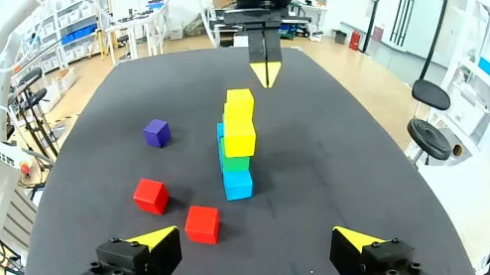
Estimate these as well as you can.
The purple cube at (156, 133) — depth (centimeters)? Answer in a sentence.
The purple cube at (156, 133) appears at a camera distance of 28.2 cm.

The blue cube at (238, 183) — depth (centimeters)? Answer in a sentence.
The blue cube at (238, 183) appears at a camera distance of 23.9 cm.

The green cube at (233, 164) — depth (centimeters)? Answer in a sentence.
The green cube at (233, 164) appears at a camera distance of 23.6 cm.

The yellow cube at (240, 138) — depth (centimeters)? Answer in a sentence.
The yellow cube at (240, 138) appears at a camera distance of 20.6 cm.

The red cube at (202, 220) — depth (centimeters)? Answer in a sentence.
The red cube at (202, 220) appears at a camera distance of 19.8 cm.

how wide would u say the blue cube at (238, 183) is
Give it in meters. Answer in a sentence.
The blue cube at (238, 183) has a width of 0.032 m.

